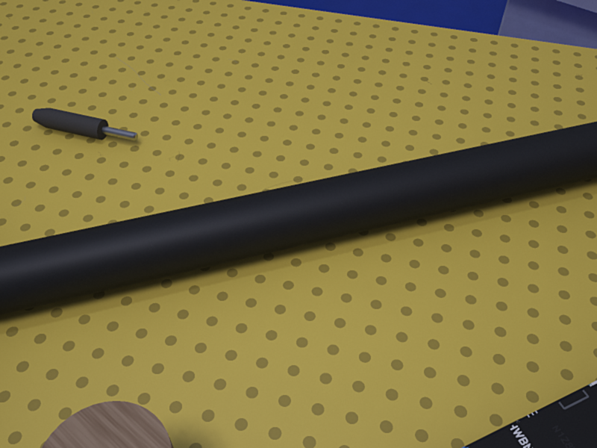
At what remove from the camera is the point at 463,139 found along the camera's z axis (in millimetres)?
292

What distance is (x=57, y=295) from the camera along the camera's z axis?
0.706 feet

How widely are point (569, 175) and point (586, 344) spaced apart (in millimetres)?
75

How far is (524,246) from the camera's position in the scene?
0.811 ft

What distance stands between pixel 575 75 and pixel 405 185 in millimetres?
156

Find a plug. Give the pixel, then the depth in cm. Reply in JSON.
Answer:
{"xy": [78, 124], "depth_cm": 28.5}

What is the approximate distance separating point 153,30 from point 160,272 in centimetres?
19.2

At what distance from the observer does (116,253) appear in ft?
0.70

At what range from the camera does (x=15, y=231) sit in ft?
0.83

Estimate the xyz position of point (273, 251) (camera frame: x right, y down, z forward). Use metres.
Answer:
(-0.010, 0.011, 0.234)

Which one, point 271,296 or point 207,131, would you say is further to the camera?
point 207,131

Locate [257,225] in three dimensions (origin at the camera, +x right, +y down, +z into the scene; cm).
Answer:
(-1.6, 0.0, 22.5)

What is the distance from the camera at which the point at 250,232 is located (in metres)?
0.23

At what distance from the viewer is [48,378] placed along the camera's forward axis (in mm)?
208

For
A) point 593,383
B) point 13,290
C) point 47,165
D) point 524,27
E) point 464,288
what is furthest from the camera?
point 524,27

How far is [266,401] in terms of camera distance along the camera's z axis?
202 mm

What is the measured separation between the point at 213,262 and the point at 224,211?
0.066ft

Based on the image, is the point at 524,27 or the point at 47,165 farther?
the point at 524,27
